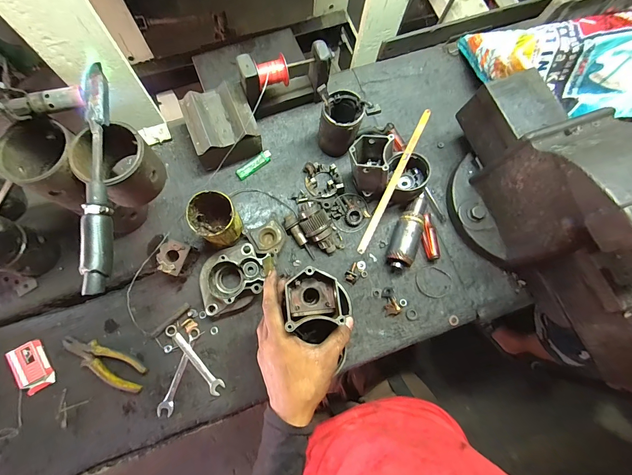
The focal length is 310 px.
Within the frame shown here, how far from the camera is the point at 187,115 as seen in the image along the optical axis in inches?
21.59

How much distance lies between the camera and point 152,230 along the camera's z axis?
1.898 feet

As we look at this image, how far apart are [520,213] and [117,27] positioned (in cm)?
106.2

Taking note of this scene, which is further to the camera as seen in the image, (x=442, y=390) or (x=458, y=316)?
(x=442, y=390)

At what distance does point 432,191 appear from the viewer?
2.128ft

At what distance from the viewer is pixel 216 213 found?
22.32 inches

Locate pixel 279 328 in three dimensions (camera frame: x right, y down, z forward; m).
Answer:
(-0.044, 0.106, 0.363)

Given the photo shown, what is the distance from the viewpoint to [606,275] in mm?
453

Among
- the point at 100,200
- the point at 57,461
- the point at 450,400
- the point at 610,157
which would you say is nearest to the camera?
the point at 100,200

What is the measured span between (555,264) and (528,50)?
1.338 feet

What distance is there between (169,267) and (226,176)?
0.688 ft

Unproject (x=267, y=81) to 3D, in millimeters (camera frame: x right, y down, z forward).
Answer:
(-87, -273, 531)

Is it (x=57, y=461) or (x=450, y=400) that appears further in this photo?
(x=450, y=400)

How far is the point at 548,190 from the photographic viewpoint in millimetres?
463

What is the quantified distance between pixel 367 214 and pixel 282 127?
0.257 meters

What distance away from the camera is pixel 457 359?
1451 millimetres

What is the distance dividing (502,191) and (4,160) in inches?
28.86

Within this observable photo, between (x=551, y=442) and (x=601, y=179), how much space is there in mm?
1458

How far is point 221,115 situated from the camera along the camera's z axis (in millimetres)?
556

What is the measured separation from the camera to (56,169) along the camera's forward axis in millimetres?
358

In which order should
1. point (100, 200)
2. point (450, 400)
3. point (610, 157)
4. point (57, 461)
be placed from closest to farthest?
point (100, 200) → point (610, 157) → point (57, 461) → point (450, 400)

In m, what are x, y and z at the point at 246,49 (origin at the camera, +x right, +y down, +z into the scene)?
(-0.206, -0.551, 0.885)

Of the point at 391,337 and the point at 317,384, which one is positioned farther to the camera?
the point at 391,337
